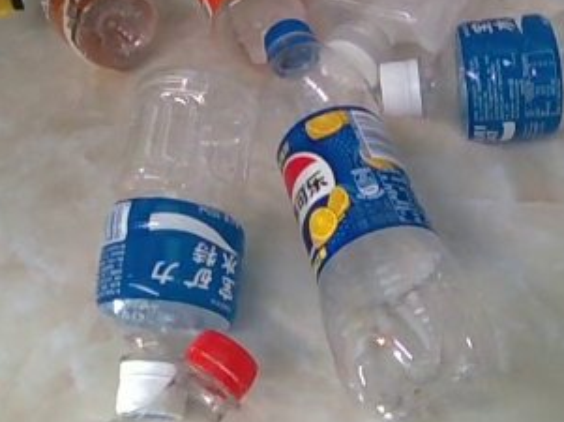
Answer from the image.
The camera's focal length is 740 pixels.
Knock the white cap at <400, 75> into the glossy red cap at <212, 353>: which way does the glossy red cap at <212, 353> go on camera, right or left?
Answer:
left
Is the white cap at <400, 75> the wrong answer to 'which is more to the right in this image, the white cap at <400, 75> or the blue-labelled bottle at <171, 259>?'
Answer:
no
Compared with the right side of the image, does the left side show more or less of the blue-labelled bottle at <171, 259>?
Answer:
more
